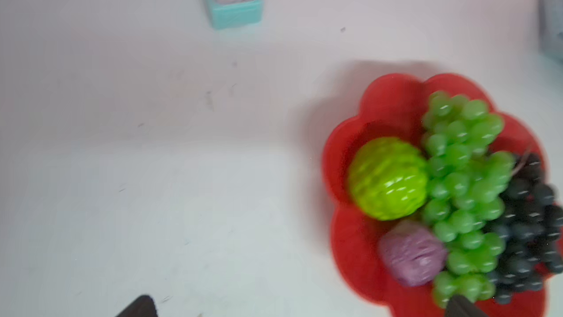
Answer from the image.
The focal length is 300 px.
> Say which is more distant from the camera: the bumpy green ball seen at [387, 171] or the fruit bowl seen at [393, 103].
fruit bowl
> To pick up the bumpy green ball seen at [387, 171], how wide is it across? (in centimeters) Digits only.
7.2
> Next, the distance between the bumpy green ball seen at [387, 171] and the fruit bowl seen at [393, 103]. (in centimeters) Digits only.
9.1
